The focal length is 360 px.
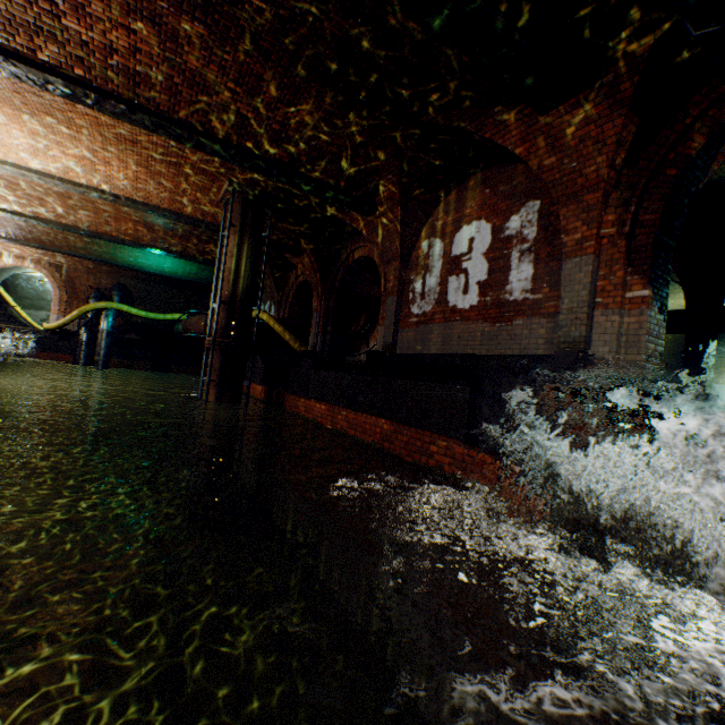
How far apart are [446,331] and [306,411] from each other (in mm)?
3911

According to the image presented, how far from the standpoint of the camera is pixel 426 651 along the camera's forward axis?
480 cm

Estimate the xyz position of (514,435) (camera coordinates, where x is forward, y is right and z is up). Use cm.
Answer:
(397, 167, -80)

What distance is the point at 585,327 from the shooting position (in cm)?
557

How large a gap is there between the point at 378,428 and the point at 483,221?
5018 millimetres

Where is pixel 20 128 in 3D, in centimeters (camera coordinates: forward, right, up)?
(837, -788, 540)

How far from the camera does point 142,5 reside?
199 inches

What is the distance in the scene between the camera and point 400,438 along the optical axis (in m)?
5.77

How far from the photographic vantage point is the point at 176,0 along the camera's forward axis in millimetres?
4945

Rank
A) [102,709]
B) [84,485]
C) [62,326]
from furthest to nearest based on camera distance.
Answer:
1. [62,326]
2. [84,485]
3. [102,709]

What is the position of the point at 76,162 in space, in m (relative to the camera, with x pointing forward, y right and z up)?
(9.41, -7.43, 5.19)

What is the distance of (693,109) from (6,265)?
1148 inches

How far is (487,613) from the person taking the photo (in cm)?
410

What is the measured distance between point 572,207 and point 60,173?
12488 mm

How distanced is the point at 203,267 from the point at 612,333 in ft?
63.2

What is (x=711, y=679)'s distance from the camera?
269 centimetres

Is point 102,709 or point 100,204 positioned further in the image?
point 100,204

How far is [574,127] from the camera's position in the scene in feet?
17.8

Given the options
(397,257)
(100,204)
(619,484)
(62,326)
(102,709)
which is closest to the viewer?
(619,484)

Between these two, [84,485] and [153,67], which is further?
[84,485]

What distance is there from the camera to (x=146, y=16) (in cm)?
521

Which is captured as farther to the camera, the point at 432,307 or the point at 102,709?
the point at 432,307

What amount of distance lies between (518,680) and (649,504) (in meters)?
2.29
